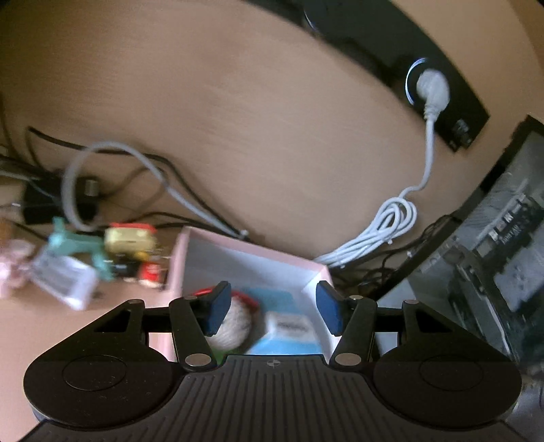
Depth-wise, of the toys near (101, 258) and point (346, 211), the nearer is the toys near (101, 258).
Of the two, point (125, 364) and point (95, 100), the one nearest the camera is point (125, 364).
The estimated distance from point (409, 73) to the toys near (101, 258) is 398 mm.
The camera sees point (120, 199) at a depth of 301 mm.
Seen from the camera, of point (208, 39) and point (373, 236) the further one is point (373, 236).
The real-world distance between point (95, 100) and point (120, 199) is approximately 139 mm.
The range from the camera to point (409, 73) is 211 mm.
